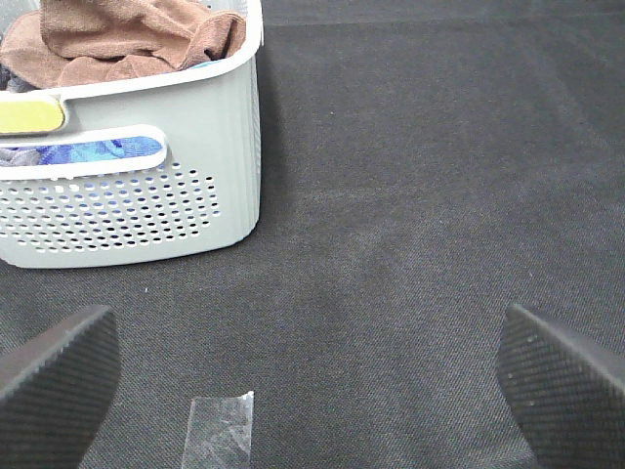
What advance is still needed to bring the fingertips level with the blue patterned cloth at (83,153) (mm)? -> 228
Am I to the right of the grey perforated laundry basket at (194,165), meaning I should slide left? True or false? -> True.
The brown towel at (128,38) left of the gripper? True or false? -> True.
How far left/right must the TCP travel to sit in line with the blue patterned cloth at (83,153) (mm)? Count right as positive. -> -153
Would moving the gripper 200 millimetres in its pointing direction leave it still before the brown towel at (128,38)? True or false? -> True.
